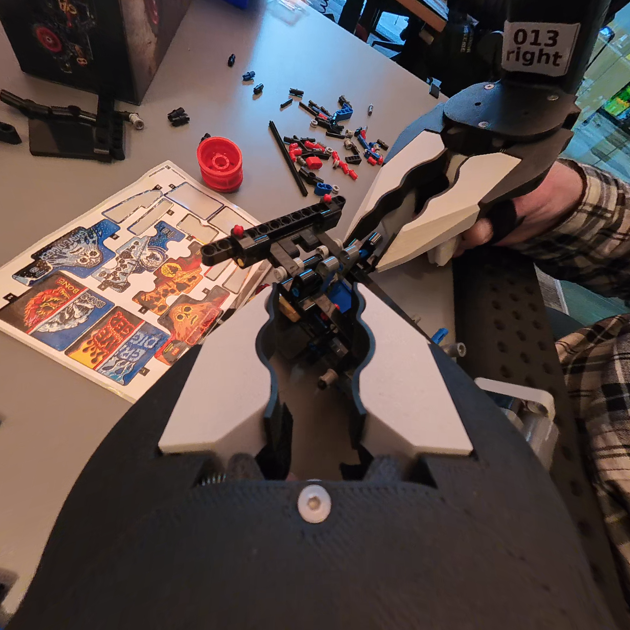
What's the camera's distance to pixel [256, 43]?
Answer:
It's roughly 33.3 centimeters from the lens.
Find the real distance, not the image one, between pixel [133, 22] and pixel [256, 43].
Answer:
About 20.5 centimeters apart.
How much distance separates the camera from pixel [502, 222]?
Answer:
17.1 centimeters or so.
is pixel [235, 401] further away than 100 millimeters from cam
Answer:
no
